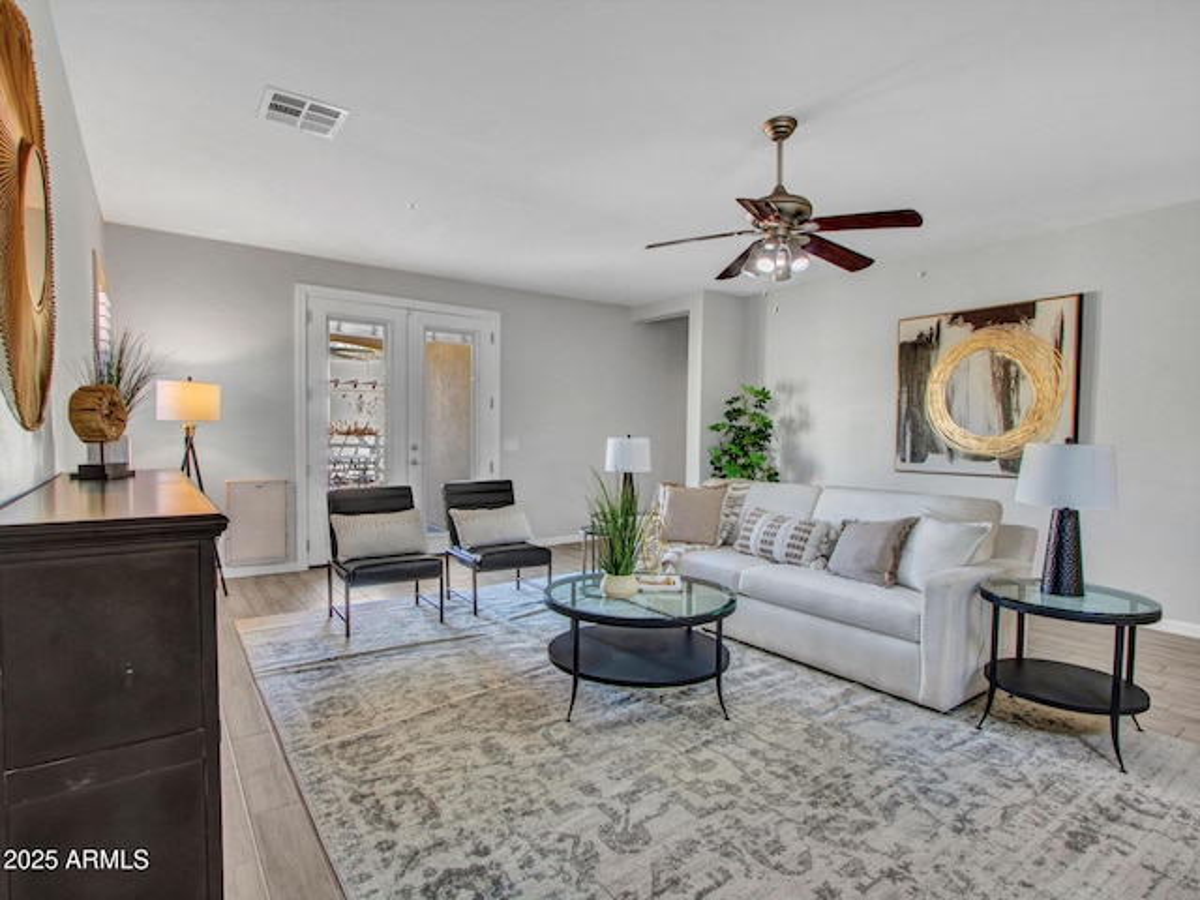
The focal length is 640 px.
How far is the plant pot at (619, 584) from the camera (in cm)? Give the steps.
Edge pixels: (601, 586), (638, 586)
Actual size ~ 18.4 cm
Size in pixels = 638 - 601 = 37 px
Depth = focal length * actual size / size in pixels = 640 * 18.4 / 37 = 318.3 cm
